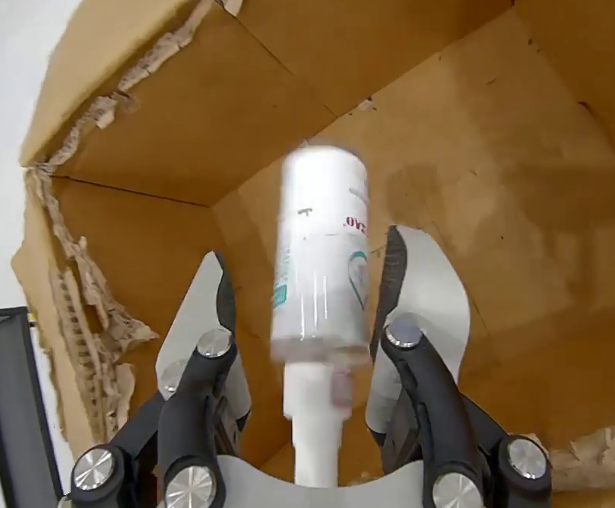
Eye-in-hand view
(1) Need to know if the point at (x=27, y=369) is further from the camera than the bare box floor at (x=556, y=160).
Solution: Yes.
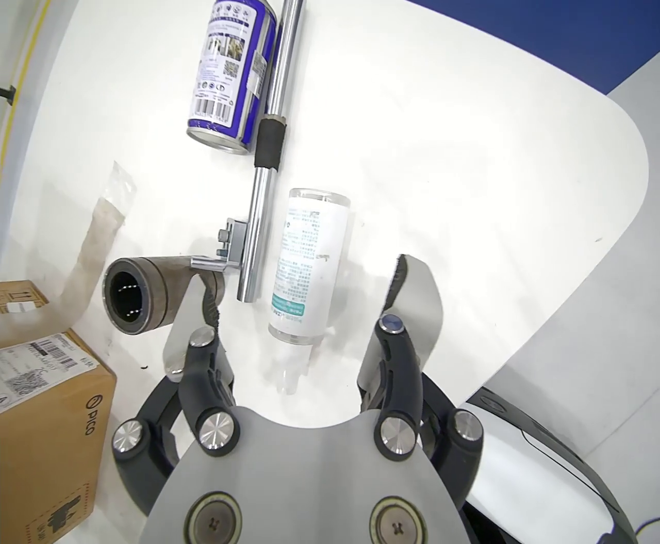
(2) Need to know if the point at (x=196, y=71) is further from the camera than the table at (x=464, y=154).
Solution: Yes.
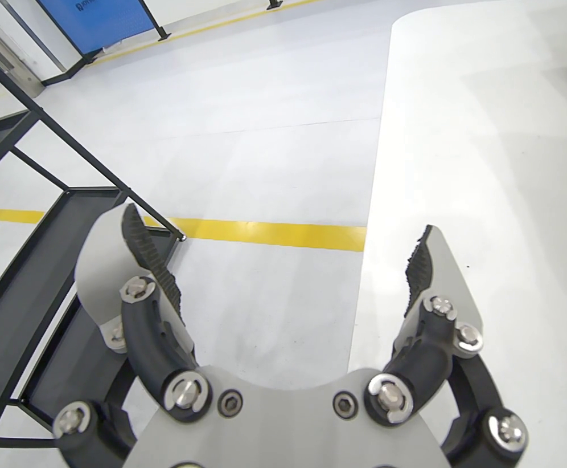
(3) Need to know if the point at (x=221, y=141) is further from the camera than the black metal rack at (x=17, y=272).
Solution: Yes.
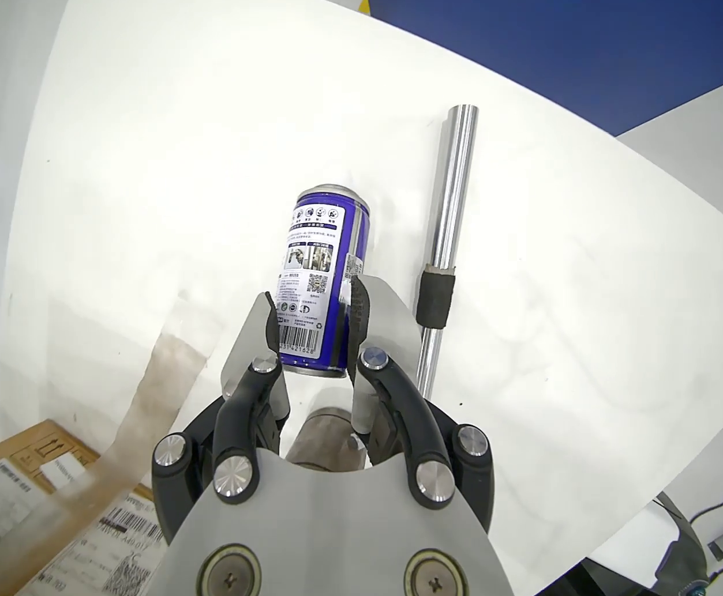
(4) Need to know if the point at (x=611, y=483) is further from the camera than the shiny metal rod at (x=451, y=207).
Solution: Yes.
